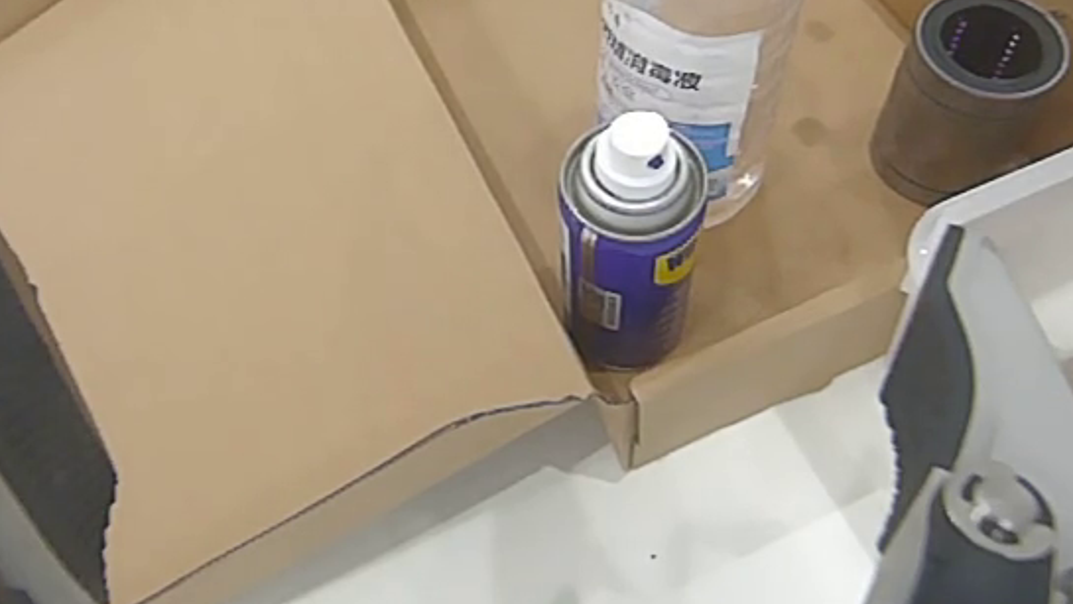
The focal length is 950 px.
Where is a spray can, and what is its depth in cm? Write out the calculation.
Pixel: (632, 187)
Opposite edges: (564, 240), (695, 240)
Apparent size = 695 − 564 = 131 px
Actual size ≈ 3.9 cm
Distance = focal length × actual size ÷ apparent size = 950 × 3.9 ÷ 131 = 28.3 cm
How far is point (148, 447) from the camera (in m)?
0.315
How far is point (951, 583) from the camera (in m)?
0.076
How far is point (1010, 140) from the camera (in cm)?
32.7
